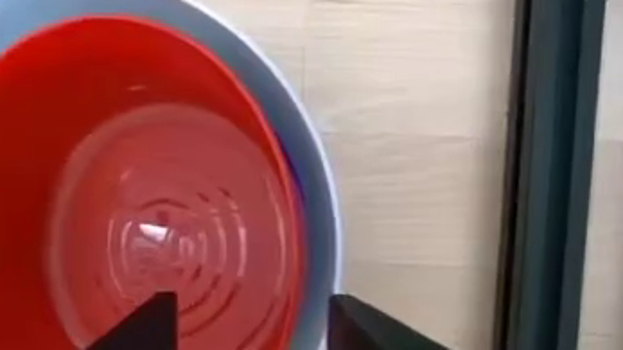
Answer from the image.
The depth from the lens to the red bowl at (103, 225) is 20cm.
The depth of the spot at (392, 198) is 22cm.
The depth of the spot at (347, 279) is 22cm.
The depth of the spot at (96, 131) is 20cm.
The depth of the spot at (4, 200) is 18cm.
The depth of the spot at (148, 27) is 16cm.
